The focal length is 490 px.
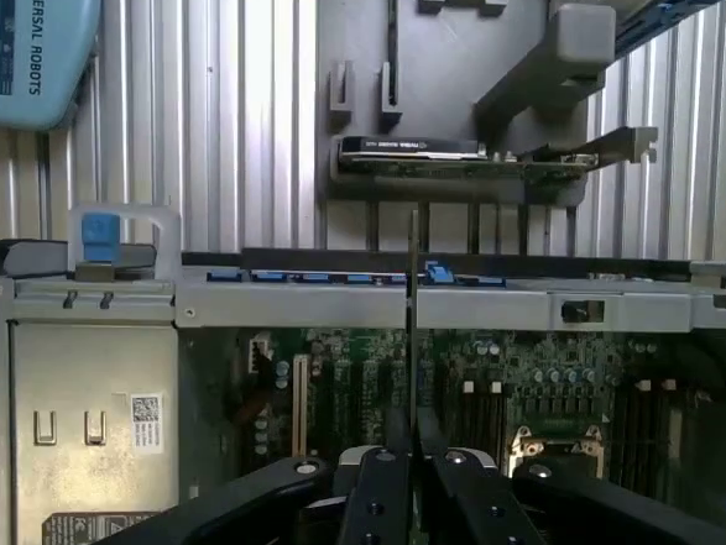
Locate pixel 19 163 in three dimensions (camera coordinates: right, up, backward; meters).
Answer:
(-0.246, 0.078, -0.348)

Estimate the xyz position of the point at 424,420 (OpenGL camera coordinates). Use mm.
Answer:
(18, -42, -138)

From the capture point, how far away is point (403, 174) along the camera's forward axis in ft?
1.10

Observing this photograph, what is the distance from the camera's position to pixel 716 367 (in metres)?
0.34

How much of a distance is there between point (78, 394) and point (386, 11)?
32.0cm

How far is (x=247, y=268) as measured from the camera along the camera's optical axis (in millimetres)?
349

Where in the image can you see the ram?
(413, 340)

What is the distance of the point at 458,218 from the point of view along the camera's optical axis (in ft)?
1.24

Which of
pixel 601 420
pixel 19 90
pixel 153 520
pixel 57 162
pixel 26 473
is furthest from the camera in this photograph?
pixel 601 420

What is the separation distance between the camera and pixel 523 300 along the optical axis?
0.21 metres

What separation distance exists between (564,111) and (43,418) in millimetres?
381

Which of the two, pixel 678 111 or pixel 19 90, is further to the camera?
pixel 678 111

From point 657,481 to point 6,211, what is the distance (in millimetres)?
534

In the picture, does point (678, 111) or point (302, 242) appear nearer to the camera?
point (302, 242)

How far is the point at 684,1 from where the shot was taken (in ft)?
0.77

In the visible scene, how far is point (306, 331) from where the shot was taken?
354 mm

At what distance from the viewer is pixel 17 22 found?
1.017ft

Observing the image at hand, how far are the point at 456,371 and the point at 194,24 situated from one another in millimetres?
321
